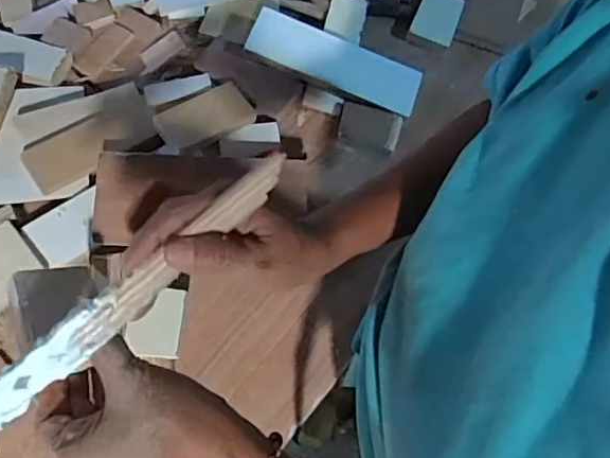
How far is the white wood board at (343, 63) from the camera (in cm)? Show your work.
Endpoints: (250, 28), (416, 99)
True size ~ 20.3 cm
Size in pixels = sqrt((416 - 250)**2 + (99 - 28)**2) = 181 px
Focal length ~ 600 px
Distance = focal length * true size / size in pixels = 600 * 20.3 / 181 = 67.3 cm
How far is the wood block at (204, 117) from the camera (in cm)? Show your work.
Endpoints: (161, 138), (246, 99)
True size ~ 10.0 cm
Size in pixels = sqrt((246 - 161)**2 + (138 - 99)**2) = 94 px
Distance = focal length * true size / size in pixels = 600 * 10.0 / 94 = 63.8 cm
